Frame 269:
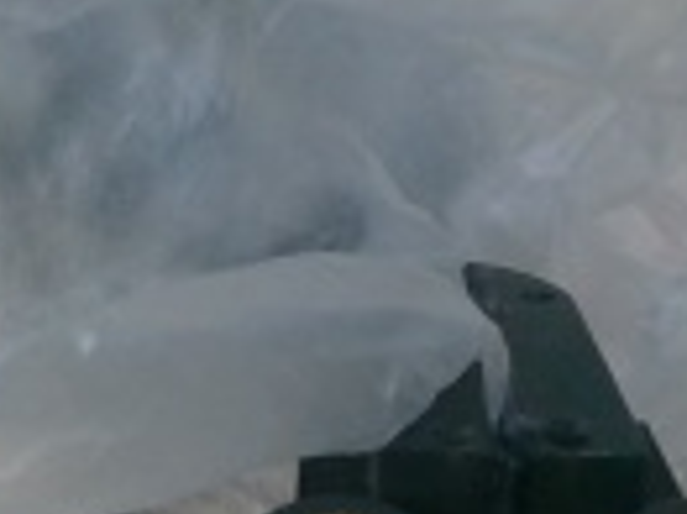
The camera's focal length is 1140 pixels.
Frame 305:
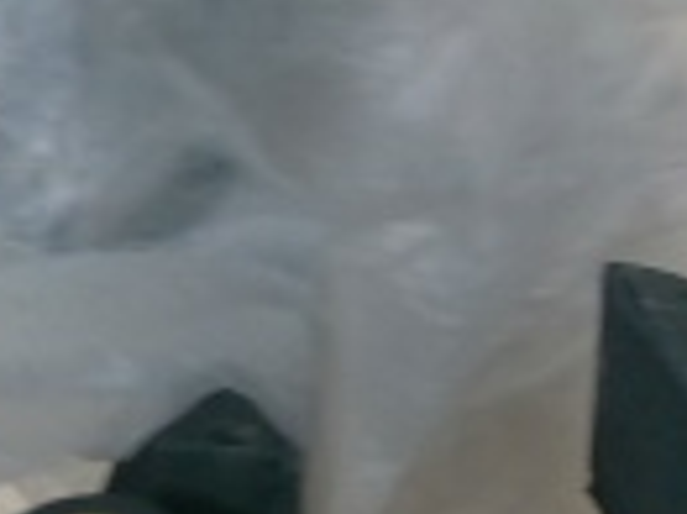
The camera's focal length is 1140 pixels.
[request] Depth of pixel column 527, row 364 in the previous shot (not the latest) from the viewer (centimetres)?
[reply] 9.3
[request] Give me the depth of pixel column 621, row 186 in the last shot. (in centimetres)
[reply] 16.7
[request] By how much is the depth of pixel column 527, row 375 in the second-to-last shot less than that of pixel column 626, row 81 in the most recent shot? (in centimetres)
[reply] 8.1
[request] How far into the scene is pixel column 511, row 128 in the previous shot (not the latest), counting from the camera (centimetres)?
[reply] 17.8
